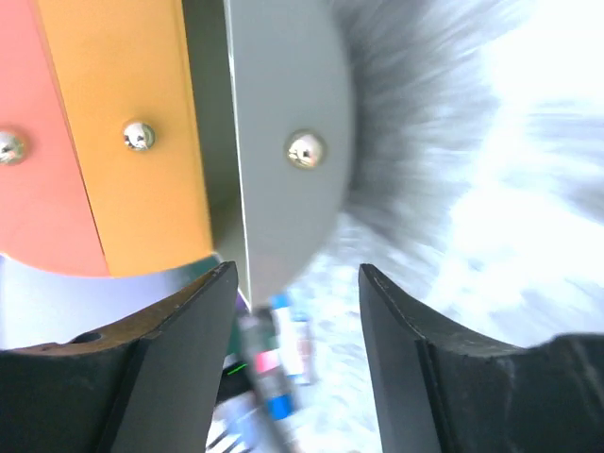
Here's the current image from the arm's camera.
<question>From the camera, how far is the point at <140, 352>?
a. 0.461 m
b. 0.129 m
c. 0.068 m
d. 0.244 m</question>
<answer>c</answer>
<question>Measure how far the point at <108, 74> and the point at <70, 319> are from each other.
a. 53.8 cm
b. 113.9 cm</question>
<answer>a</answer>
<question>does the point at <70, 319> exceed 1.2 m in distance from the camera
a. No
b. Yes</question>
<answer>a</answer>
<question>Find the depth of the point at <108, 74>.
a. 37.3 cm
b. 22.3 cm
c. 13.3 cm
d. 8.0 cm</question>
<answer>b</answer>
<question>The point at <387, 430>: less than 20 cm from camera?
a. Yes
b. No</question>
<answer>a</answer>
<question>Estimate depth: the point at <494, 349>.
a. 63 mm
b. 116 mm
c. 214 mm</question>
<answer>a</answer>
